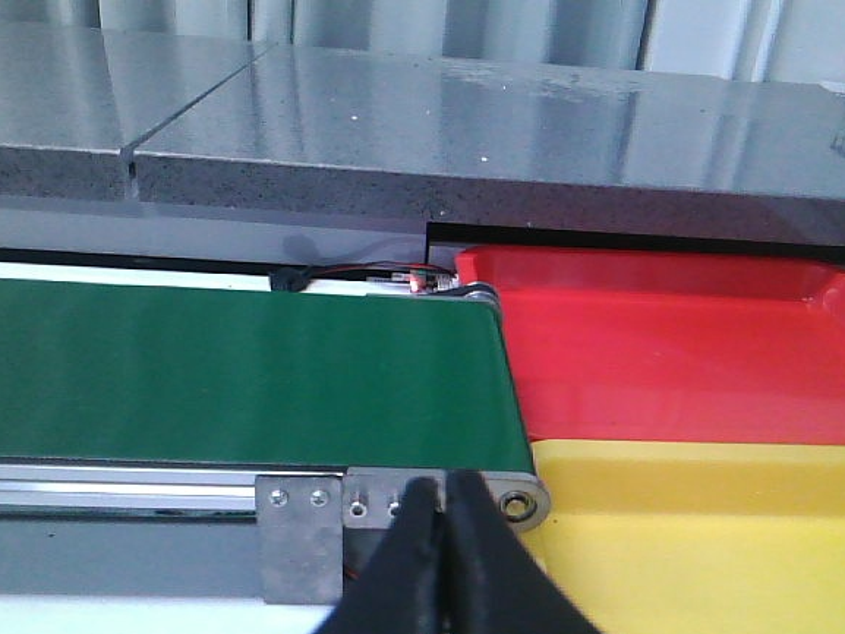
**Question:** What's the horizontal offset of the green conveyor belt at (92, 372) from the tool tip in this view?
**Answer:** left by 159 millimetres

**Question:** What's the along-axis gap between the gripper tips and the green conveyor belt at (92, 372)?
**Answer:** 206 millimetres

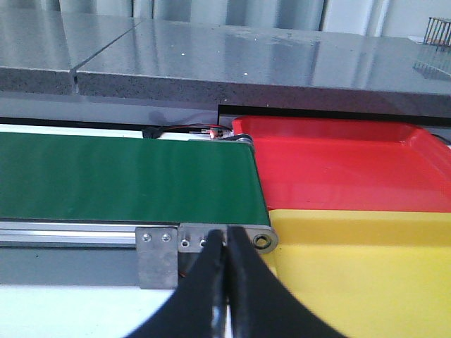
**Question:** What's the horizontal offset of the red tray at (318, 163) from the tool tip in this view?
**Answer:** right by 145 millimetres

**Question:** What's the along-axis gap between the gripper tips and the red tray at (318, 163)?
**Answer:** 396 millimetres

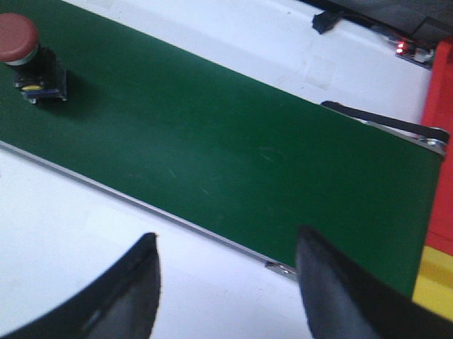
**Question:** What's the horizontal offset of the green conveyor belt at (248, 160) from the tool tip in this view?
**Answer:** right by 19 millimetres

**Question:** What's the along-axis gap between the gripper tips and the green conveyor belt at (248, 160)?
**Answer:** 189 millimetres

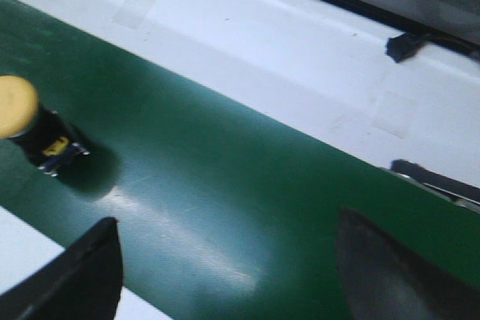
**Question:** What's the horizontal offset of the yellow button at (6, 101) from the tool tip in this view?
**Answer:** left by 118 millimetres

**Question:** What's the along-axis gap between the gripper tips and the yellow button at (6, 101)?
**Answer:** 105 millimetres

